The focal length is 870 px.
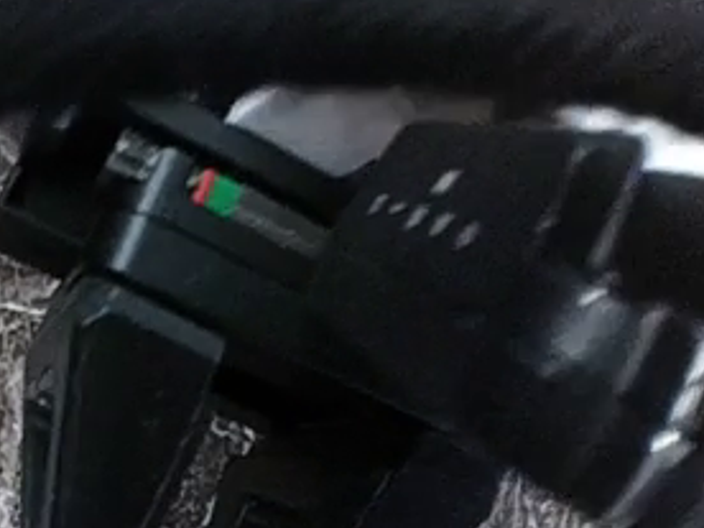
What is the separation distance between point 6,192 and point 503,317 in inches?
3.73

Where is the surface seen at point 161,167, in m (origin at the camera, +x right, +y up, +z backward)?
(-0.025, 0.013, -0.113)

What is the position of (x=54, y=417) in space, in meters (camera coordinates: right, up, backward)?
(-0.038, -0.020, -0.108)

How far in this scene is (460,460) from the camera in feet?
0.409

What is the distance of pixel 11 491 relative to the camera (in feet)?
0.873

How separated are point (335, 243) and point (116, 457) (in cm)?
4.8

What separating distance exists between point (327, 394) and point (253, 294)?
2.0cm

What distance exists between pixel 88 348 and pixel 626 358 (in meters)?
0.077

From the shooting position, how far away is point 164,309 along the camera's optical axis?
0.109 m

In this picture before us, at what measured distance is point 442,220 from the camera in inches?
2.55

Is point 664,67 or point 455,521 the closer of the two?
point 664,67

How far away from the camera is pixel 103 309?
0.348ft

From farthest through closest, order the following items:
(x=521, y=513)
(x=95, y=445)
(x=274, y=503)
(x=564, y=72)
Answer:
(x=521, y=513)
(x=274, y=503)
(x=95, y=445)
(x=564, y=72)

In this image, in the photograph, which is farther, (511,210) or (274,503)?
(274,503)

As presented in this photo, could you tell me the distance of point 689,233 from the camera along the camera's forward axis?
0.049 meters

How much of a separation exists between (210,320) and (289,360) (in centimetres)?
1.3

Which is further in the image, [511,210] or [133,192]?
[133,192]

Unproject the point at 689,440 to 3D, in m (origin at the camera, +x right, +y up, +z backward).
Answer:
(0.019, -0.009, -0.045)

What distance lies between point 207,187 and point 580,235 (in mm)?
72

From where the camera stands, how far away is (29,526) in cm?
11.2

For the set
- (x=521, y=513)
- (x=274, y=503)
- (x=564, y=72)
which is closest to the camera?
(x=564, y=72)

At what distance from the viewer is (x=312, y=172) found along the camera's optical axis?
0.123 metres

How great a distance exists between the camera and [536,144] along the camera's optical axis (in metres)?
0.060
